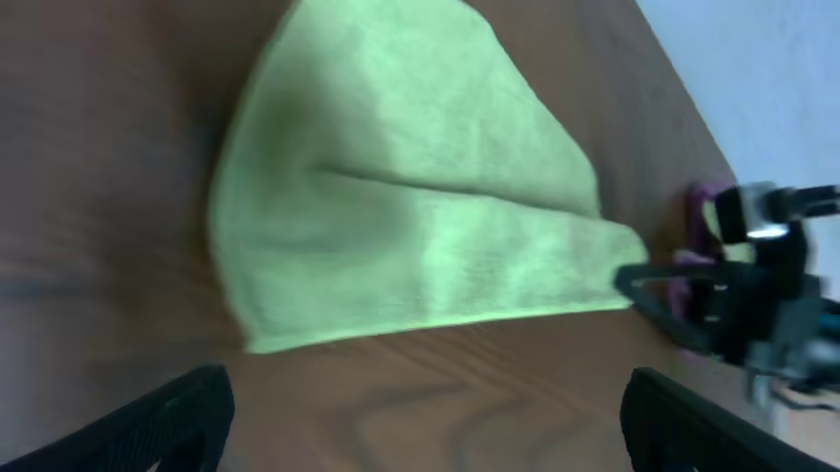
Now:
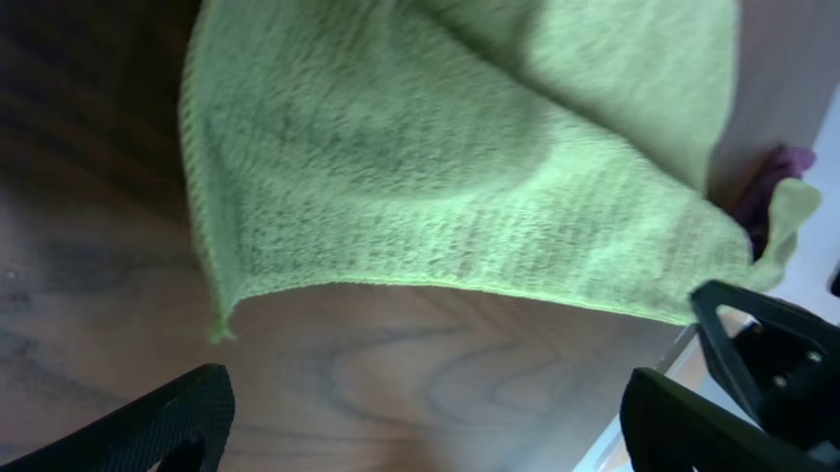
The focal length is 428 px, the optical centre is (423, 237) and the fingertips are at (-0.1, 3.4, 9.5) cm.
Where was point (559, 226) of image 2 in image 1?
[475, 263]
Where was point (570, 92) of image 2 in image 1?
[446, 184]
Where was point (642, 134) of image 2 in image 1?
[521, 193]
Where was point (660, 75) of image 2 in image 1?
[514, 158]
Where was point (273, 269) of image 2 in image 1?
[284, 333]
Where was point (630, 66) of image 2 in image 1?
[484, 159]
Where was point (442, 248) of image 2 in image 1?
[397, 302]
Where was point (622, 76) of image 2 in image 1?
[482, 166]
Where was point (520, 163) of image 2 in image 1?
[419, 229]
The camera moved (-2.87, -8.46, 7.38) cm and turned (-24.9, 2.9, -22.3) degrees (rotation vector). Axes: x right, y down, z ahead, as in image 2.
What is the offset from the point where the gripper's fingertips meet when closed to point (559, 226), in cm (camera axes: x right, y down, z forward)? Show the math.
Same point in image 1: (475, 263)
Lens distortion: small
With the camera's turn undone = (475, 263) rotated by (24.9, -2.9, 22.3) degrees = (479, 90)
Parallax in y = 90 − 226 = -136 px
Pixels from centre = 90 − 237 = -147 px
Depth = (focal length × move down − pixels from centre × move ahead) ÷ parallax = (428 × (-8.46) − (-147) × 7.38) ÷ (-136) = (-3620.88 − (-1084.86)) ÷ (-136) = -2536.02 ÷ (-136) = 18.6 cm
Right of the camera = (x − centre x) × depth ÷ focal length = (559 − 423) × 18.6 ÷ 428 = 5.9 cm
Down from the camera = (y − centre y) × depth ÷ focal length = (226 − 237) × 18.6 ÷ 428 = -0.5 cm
Offset = (right, down, depth) − fingertips = (5.9, -0.5, 18.6) − (-0.1, 3.4, 9.5) = (6.0, -3.9, 9.1) cm
Would closing now pinch that exact spot? no
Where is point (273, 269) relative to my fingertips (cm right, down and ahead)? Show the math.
Same point in image 1: (284, 333)
Lens distortion: small
With the camera's turn undone = (284, 333) rotated by (24.9, -2.9, 22.3) degrees = (266, 81)
Parallax in y = 81 − 269 = -188 px
Pixels from centre = 81 − 237 = -156 px
Depth = (focal length × move down − pixels from centre × move ahead) ÷ parallax = (428 × (-8.46) − (-156) × 7.38) ÷ (-188) = (-3620.88 − (-1151.28)) ÷ (-188) = -2469.6 ÷ (-188) = 13.1 cm
Right of the camera = (x − centre x) × depth ÷ focal length = (273 − 423) × 13.1 ÷ 428 = -4.6 cm
Down from the camera = (y − centre y) × depth ÷ focal length = (269 − 237) × 13.1 ÷ 428 = 1.0 cm
Offset = (right, down, depth) − fingertips = (-4.6, 1.0, 13.1) − (-0.1, 3.4, 9.5) = (-4.5, -2.4, 3.6) cm
Would closing now pinch that exact spot? no
